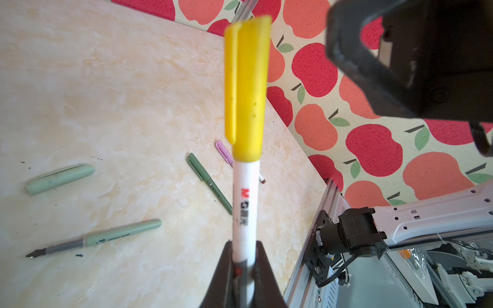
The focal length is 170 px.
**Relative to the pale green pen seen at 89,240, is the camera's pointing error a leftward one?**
no

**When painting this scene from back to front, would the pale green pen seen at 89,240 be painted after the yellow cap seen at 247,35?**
no

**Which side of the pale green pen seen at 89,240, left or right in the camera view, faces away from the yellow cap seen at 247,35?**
left

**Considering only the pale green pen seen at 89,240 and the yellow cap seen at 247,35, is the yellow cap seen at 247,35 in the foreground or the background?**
the foreground

